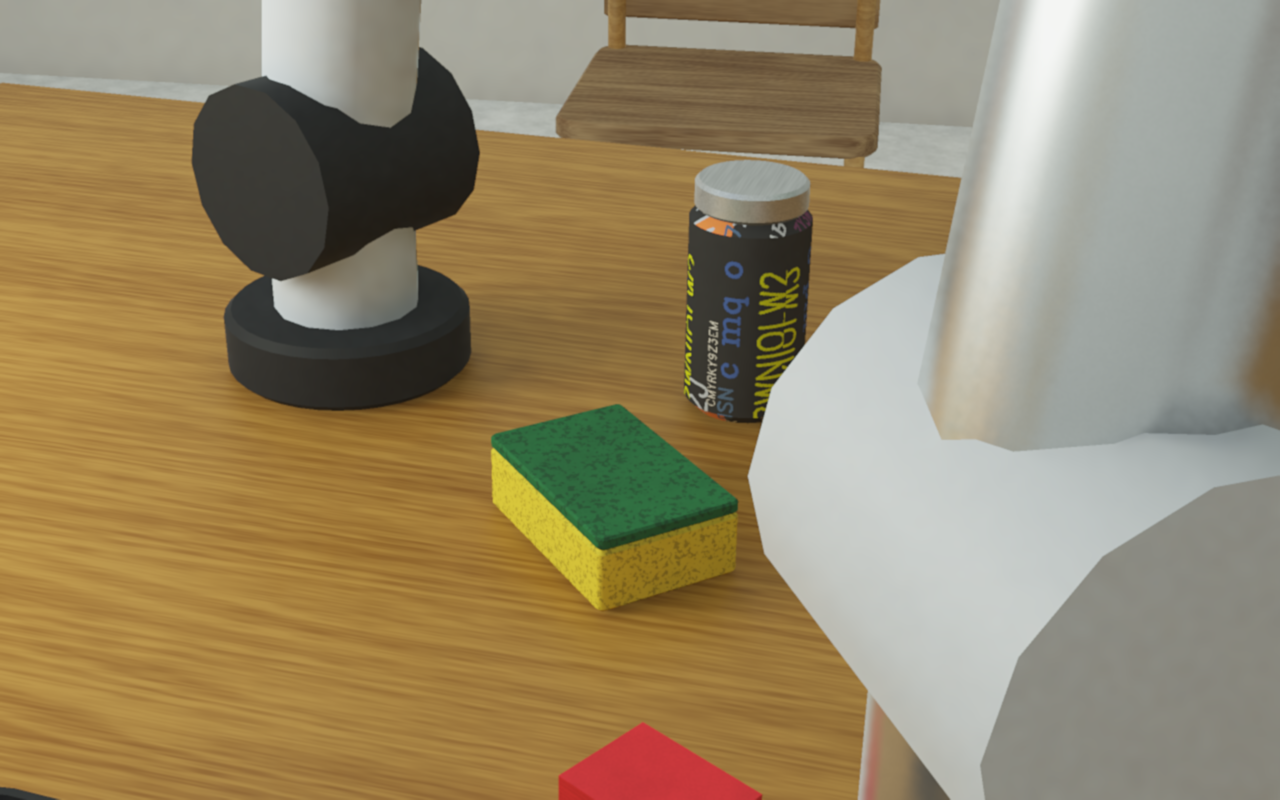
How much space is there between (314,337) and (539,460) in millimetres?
177

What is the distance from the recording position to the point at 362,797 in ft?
1.959

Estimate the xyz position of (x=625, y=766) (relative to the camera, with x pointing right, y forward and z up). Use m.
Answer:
(-0.005, 0.545, -0.118)

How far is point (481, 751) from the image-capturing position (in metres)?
0.621

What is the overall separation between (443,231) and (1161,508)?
0.827 m

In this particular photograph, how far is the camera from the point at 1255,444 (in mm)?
319

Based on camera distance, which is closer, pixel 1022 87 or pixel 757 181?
pixel 1022 87

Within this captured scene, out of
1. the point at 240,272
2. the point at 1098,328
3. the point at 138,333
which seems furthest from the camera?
the point at 240,272

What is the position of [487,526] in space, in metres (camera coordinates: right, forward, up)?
(-0.069, 0.764, -0.057)

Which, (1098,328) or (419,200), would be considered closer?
(1098,328)

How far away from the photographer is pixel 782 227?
811 mm

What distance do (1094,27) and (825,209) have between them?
839 millimetres

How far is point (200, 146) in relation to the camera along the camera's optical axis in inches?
33.27

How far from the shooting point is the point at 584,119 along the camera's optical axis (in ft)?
7.515

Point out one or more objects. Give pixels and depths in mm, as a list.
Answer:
- jar (745,285): 817 mm

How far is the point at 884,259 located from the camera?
1060 millimetres

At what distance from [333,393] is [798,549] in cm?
50.3

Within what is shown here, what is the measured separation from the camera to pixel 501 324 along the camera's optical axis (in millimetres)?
962
